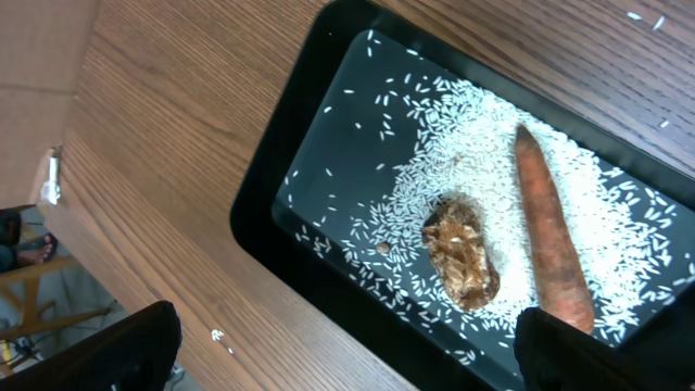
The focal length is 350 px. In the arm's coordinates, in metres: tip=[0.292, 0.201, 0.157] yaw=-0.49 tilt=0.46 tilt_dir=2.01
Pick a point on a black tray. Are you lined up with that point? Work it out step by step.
Black tray: at (396, 342)
Going straight down, the gripper lands at: (430, 211)
Offset right in the image ≈ -0.019 m
Offset up in the image ≈ -0.101 m
Image right, in the arm's axes = (cos(yaw), sin(yaw)) = (cos(-0.49), sin(-0.49)) = (0.882, -0.471)
Image up, in the arm's axes = (-sin(yaw), cos(yaw)) = (0.471, 0.882)
Move = offset right × image right + offset up × image up = -0.019 × (0.882, -0.471) + (-0.101) × (0.471, 0.882) = (-0.064, -0.080) m
Goal = tip + move = (0.292, 0.201) + (-0.064, -0.080) = (0.228, 0.121) m
Length of the move = √((-0.064)² + (-0.080)²) = 0.102 m
Lined up (within 0.02 m)? 0.102 ≥ 0.02, so no
